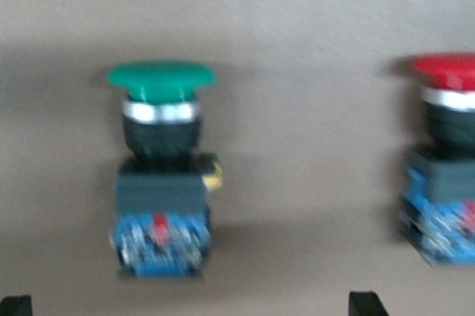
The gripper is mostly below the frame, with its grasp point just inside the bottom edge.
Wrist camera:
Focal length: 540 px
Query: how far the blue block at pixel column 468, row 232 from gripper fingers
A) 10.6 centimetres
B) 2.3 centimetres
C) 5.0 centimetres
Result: A
